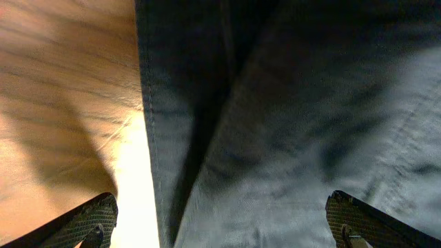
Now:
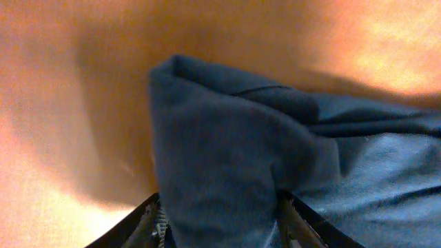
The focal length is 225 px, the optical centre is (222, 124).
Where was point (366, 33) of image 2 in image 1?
out of view
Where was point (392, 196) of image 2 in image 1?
out of view
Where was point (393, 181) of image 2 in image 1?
out of view
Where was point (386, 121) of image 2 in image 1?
out of view
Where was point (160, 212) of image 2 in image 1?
on the gripper
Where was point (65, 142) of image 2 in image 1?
out of view
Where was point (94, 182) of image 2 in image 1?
out of view
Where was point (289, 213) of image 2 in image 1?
on the gripper
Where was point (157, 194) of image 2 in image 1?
on the gripper
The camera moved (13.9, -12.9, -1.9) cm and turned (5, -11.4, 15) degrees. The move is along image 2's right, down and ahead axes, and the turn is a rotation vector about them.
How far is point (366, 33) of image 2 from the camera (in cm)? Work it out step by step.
In image 1: out of view, so can't triangulate
Depth by eye ≈ 9.1 cm
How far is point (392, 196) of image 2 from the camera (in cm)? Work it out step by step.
In image 1: out of view, so can't triangulate
Depth by eye ≈ 10.8 cm
